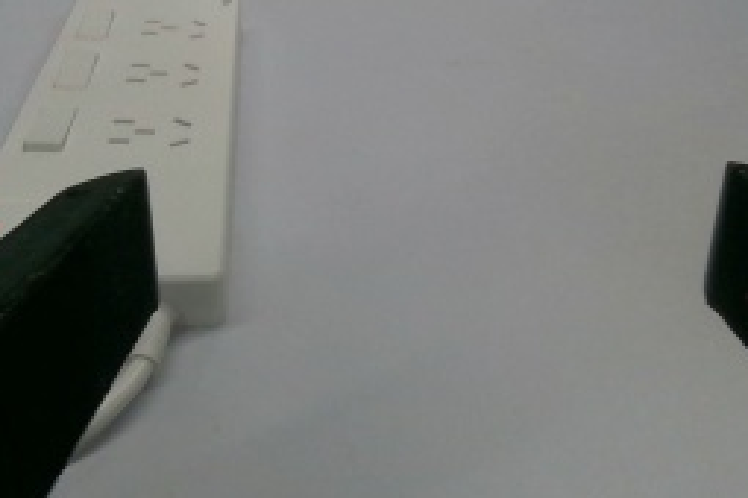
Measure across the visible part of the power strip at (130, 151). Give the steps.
Real size ~ 8.6 cm
Edge pixels: (4, 143), (229, 159)
Size in pixels = sqrt((229 - 4)**2 + (159 - 143)**2) = 226 px
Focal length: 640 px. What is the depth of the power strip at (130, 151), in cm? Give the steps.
Depth = focal length * real size / size in pixels = 640 * 8.6 / 226 = 24.4 cm
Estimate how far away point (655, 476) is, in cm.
19.7
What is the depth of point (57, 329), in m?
0.072
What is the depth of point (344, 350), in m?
0.219
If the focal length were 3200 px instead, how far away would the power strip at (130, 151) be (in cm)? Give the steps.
Depth = focal length * real size / size in pixels = 3200 * 8.6 / 226 = 121.8 cm
